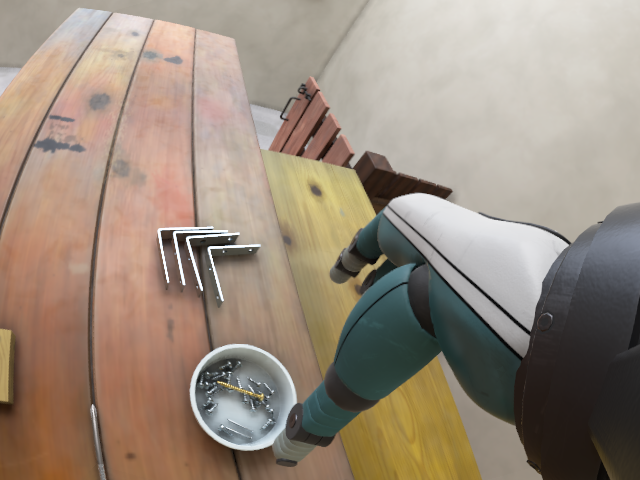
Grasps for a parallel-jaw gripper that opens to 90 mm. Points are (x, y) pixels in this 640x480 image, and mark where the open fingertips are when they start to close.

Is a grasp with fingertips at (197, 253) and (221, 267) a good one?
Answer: Yes

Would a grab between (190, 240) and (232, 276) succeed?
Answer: No

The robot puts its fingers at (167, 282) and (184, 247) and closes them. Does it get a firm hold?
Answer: No

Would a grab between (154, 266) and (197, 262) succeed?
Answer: Yes

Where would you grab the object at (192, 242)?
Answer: [[148, 254], [198, 257]]

